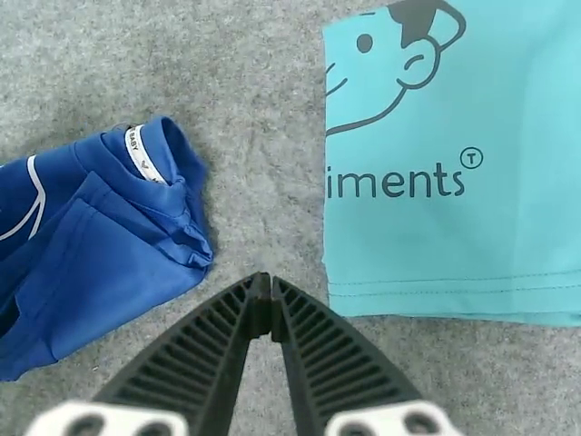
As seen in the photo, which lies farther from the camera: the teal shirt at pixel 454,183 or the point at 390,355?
The point at 390,355
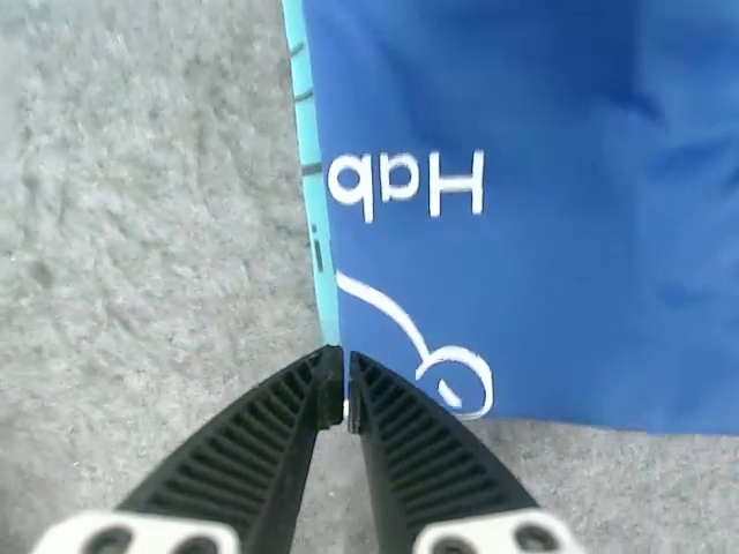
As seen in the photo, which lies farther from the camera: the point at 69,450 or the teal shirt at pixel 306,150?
The point at 69,450
